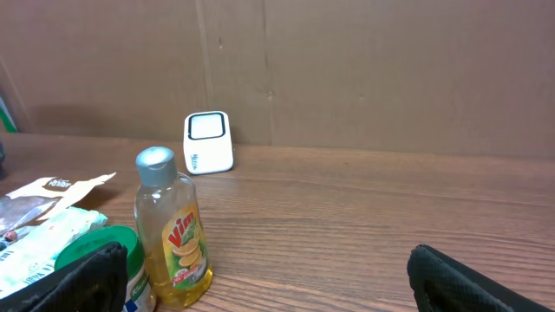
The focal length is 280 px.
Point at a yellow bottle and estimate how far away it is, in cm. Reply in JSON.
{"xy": [170, 230], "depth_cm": 24.8}
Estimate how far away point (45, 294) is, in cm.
6.2
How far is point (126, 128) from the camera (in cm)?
75.5
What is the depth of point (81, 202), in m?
0.472
